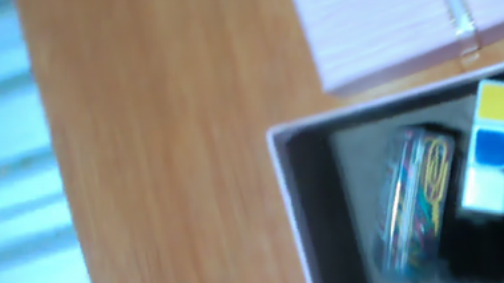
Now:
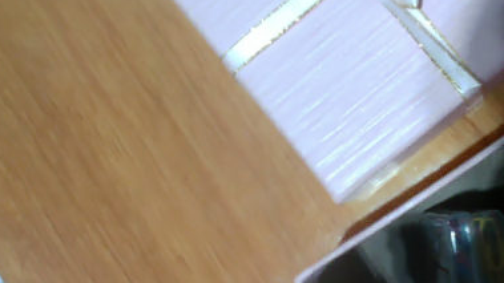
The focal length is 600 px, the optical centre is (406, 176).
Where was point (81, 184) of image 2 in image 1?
[122, 8]
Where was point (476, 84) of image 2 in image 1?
[471, 28]
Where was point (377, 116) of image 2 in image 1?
[381, 28]
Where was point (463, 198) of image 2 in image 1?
[432, 127]
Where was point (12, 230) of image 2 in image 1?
[52, 28]
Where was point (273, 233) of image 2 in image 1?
[266, 103]
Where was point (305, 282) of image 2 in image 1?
[274, 136]
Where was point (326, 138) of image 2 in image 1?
[333, 33]
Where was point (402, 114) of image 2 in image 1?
[402, 34]
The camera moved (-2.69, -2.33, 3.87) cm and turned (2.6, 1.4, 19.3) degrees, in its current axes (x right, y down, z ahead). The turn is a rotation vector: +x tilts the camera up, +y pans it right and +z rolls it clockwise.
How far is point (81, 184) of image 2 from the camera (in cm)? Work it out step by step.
Same point in image 1: (122, 8)
Lens distortion: small
Without the rotation = (122, 8) rotated by (-2.6, -1.4, -19.3) degrees = (71, 140)
Parallax in y = 140 - 184 = -44 px
Pixels from centre = 140 - 176 = -36 px
Depth = (focal length * move down - pixels from centre * move ahead) / parallax = (600 * (-2.33) - (-36) * 3.87) / (-44) = (-1398 - (-139.32)) / (-44) = -1258.68 / (-44) = 28.6 cm
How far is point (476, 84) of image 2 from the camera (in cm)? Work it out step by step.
Same point in image 1: (471, 28)
Lens distortion: small
Without the rotation = (471, 28) rotated by (-2.6, -1.4, -19.3) degrees = (408, 46)
Parallax in x = 408 - 476 = -68 px
Pixels from centre = 408 - 406 = 2 px
Depth = (focal length * move right - pixels from centre * move ahead) / parallax = (600 * (-2.69) - 2 * 3.87) / (-68) = (-1614 - 7.74) / (-68) = -1621.74 / (-68) = 23.8 cm
